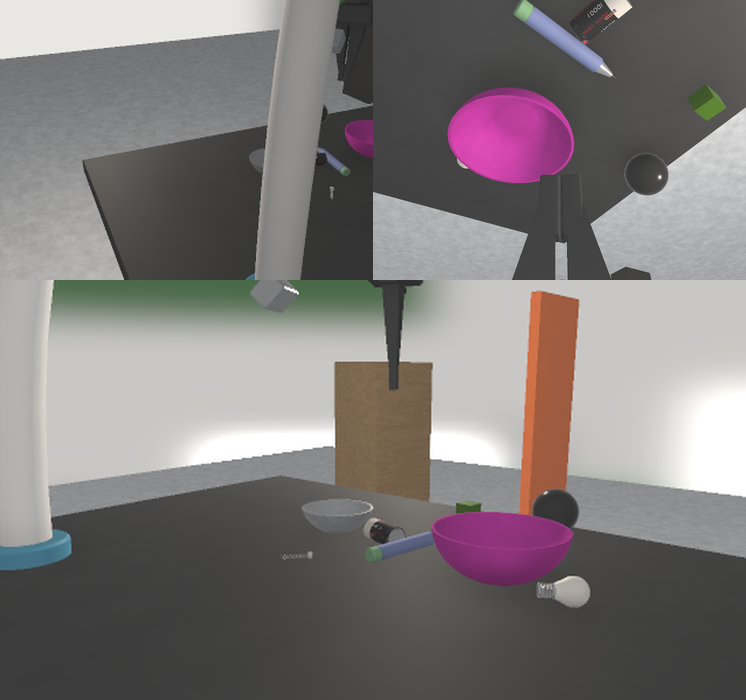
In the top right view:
1. How far does the ball seen at column 646, row 174 lie from the point of view of this shot in centimeters? Digits only.
36.4
2. The bowl seen at column 511, row 135 vs the battery seen at column 597, row 18: is the first one farther from the camera? (yes/no)
yes
3. Does the cube seen at column 706, row 103 appear closer to the camera than the marker seen at column 560, row 38 in this picture? (yes/no)
no
4. From the viewpoint of this shot, is the point at column 558, row 112 under 14 centimeters away? (yes/no)
no
5. What depth does the camera see the point at column 575, row 3 at in centimeters? Digits only.
26.2
6. the camera and the point at column 693, row 254 less than 100 centimeters apart? (yes/no)
no
